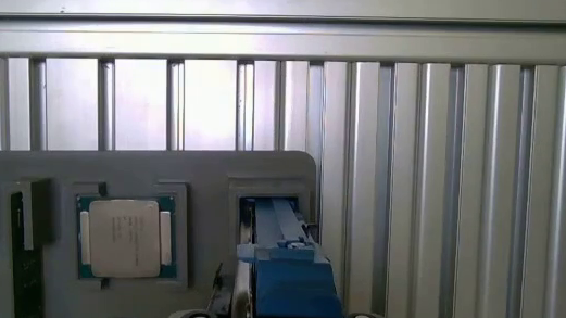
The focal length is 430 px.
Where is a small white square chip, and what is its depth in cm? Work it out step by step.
Pixel: (124, 226)
Endpoints: (124, 200), (124, 277)
Apparent size = 277 - 200 = 77 px
Physical size ≈ 4.2 cm
Distance from the camera = focal length * physical size / apparent size = 430 * 4.2 / 77 = 23.5 cm
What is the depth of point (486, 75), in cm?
24.0
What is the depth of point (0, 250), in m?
0.24
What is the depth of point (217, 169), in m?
0.23
